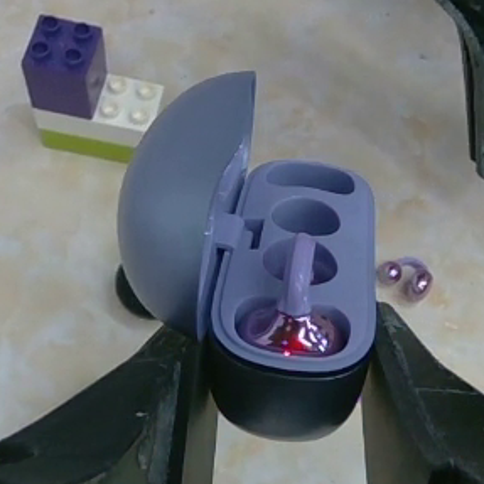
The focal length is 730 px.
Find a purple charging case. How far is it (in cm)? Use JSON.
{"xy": [213, 216], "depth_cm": 11.8}
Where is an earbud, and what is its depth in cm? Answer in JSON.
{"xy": [392, 268], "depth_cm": 41.0}
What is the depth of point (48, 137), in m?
0.408
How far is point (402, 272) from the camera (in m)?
0.412
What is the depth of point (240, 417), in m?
0.119
